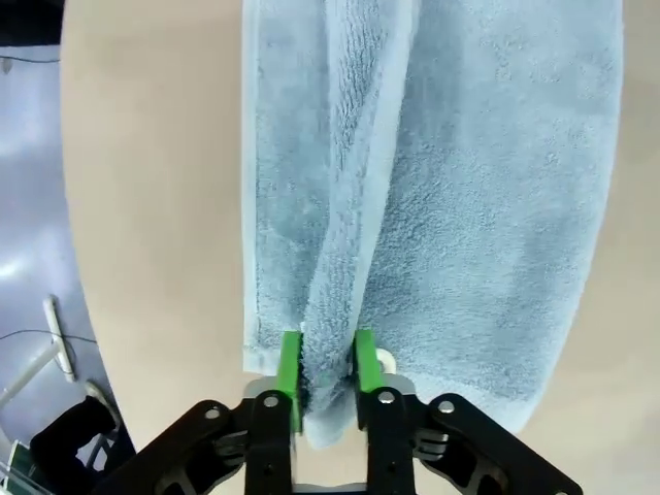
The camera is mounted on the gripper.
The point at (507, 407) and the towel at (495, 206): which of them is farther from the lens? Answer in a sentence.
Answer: Of the point at (507, 407) and the towel at (495, 206), the camera is farther from the point at (507, 407).
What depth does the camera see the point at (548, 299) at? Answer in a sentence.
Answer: Along the camera's viewing axis, the point at (548, 299) is 15.2 centimetres out.
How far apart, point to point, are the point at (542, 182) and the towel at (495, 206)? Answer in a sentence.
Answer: The point at (542, 182) and the towel at (495, 206) are 2.4 centimetres apart.
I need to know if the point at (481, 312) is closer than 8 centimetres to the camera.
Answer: no
